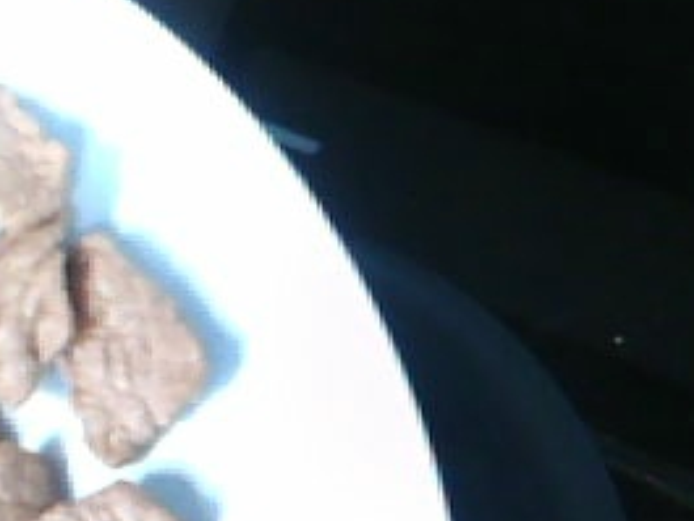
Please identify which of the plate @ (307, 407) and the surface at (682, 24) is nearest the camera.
plate @ (307, 407)

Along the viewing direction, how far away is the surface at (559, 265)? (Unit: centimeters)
19.1

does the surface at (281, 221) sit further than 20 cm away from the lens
nope

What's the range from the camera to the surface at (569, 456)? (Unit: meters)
0.177

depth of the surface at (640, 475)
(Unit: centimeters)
17.9

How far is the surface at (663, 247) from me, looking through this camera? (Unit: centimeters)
18.7

